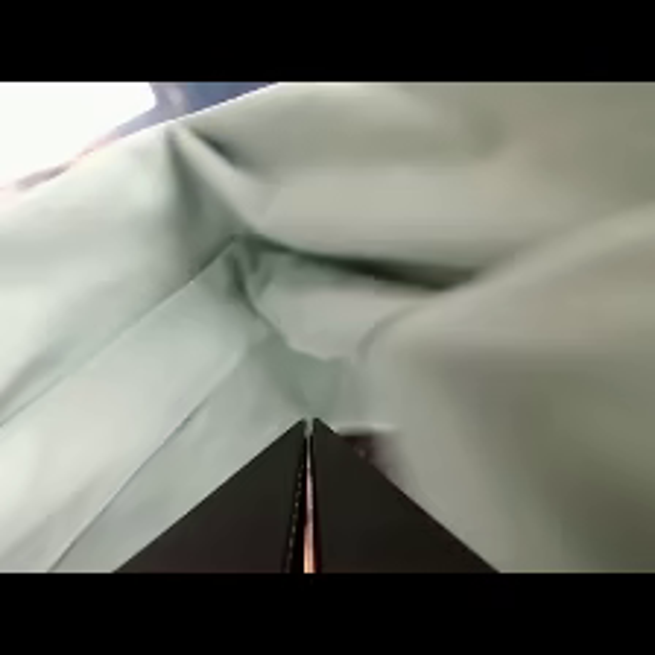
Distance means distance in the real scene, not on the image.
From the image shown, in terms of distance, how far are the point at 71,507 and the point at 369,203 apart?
0.200m

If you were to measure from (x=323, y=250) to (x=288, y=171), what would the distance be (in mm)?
39

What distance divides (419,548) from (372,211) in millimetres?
222

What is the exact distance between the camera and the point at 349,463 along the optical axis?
5.49 inches

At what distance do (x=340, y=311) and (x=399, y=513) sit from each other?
0.725 feet

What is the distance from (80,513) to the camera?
1.113ft

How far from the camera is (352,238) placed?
12.59 inches

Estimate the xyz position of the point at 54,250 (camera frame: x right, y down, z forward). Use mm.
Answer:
(-113, -39, 314)

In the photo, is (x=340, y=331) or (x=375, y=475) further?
(x=340, y=331)

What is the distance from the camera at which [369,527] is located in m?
0.118

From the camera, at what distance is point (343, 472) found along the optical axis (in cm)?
13.6

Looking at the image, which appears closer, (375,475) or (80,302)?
(375,475)

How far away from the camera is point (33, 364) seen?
32.3 centimetres

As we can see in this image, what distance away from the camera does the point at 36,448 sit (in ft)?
1.071

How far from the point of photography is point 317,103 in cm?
29.3

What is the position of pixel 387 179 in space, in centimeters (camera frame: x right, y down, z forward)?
(3.6, -7.0, 31.0)

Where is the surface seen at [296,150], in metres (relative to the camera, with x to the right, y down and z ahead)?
(-0.004, -0.083, 0.310)

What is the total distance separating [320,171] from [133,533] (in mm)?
197

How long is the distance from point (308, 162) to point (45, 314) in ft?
0.453

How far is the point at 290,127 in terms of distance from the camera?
0.302 metres

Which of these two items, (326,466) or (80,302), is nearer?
(326,466)
